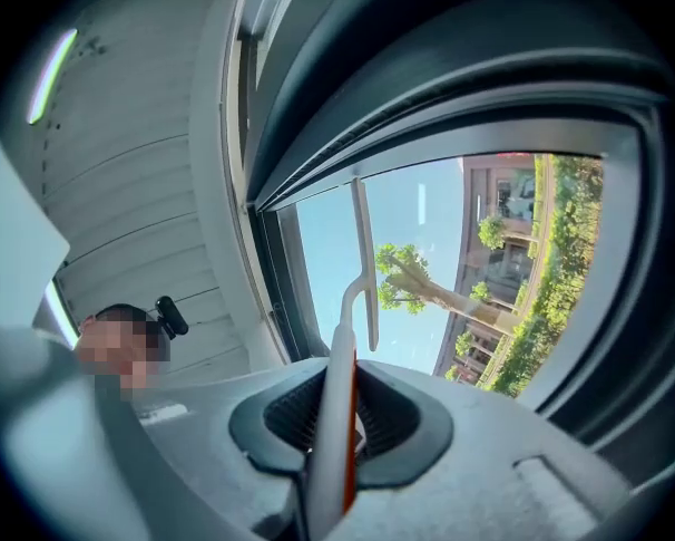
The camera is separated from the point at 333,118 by 8.2 cm.
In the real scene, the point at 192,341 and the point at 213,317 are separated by 36.7 cm, point to point.
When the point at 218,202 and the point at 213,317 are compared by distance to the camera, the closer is the point at 218,202.
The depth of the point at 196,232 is 120.1 cm.
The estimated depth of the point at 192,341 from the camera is 131.8 cm.
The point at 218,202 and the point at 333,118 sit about 138.5 cm from each other.
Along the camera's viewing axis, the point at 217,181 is 101.6 cm out.
